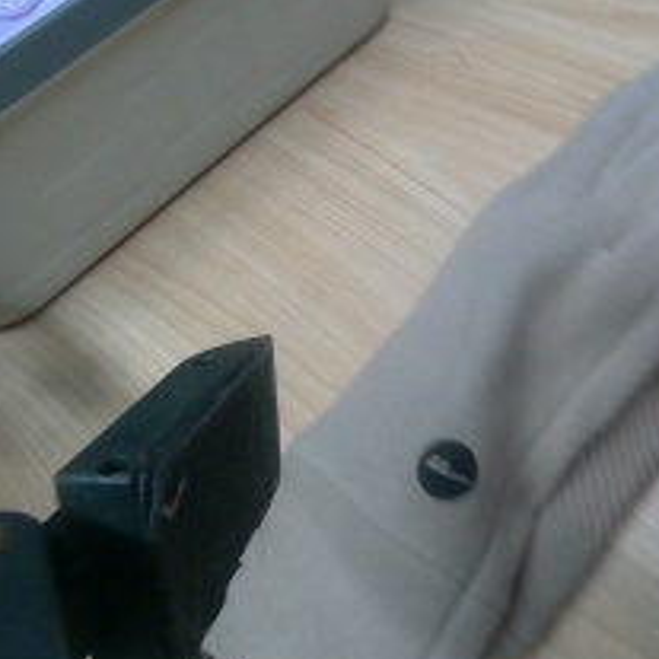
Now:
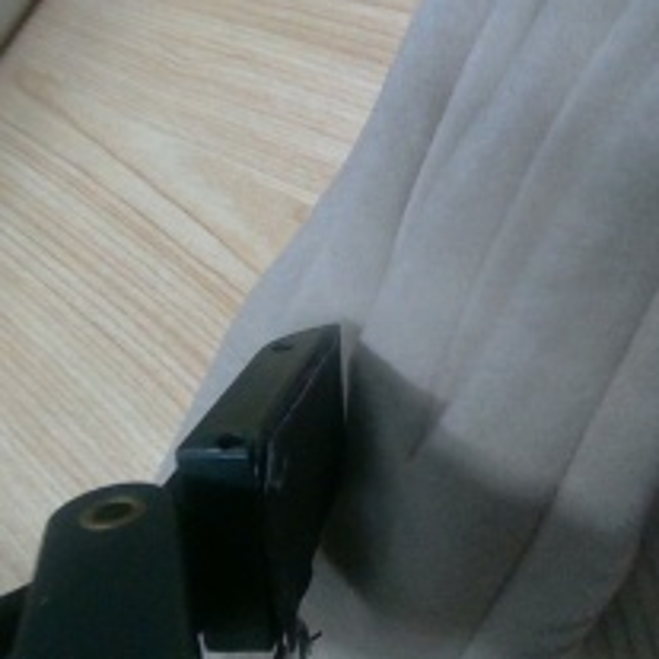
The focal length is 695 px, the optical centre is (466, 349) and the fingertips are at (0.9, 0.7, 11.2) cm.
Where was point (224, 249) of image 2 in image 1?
[454, 210]
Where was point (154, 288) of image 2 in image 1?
[405, 225]
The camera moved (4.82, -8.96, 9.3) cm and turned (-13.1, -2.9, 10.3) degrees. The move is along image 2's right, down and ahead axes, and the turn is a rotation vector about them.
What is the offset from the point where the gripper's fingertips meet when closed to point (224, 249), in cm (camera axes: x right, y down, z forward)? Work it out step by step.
Same point in image 1: (454, 210)
Lens distortion: small
Corrected for the turn = (454, 210) rotated by (13.1, 2.9, -10.3) degrees = (448, 36)
Disparity in x = 448 - 224 = 224 px
Pixels from centre = 448 - 466 = -18 px
Depth = (focal length * move right - pixels from centre * move ahead) / disparity = (695 * 4.82 - (-18) * 9.3) / 224 = (3349.9 - (-167.4)) / 224 = 3517.3 / 224 = 15.7 cm
Right of the camera = (x - centre x) * depth / focal length = (224 - 466) * 15.7 / 695 = -5.5 cm
Down from the camera = (y - centre y) * depth / focal length = (249 - 349) * 15.7 / 695 = -2.3 cm
Offset = (right, down, depth) - fingertips = (-5.5, -2.3, 15.7) - (0.9, 0.7, 11.2) = (-6.4, -3.0, 4.5) cm
If I closed now, would that point be between the fingertips? no
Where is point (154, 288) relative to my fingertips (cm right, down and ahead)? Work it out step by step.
Same point in image 1: (405, 225)
Lens distortion: small
Corrected for the turn = (405, 225) rotated by (13.1, 2.9, -10.3) degrees = (400, 64)
Disparity in x = 400 - 154 = 246 px
Pixels from centre = 400 - 466 = -66 px
Depth = (focal length * move right - pixels from centre * move ahead) / disparity = (695 * 4.82 - (-66) * 9.3) / 246 = (3349.9 - (-613.8)) / 246 = 3963.7 / 246 = 16.1 cm
Right of the camera = (x - centre x) * depth / focal length = (154 - 466) * 16.1 / 695 = -7.2 cm
Down from the camera = (y - centre y) * depth / focal length = (288 - 349) * 16.1 / 695 = -1.4 cm
Offset = (right, down, depth) - fingertips = (-7.2, -1.4, 16.1) - (0.9, 0.7, 11.2) = (-8.1, -2.1, 4.9) cm
If I closed now, would that point be between the fingertips? no
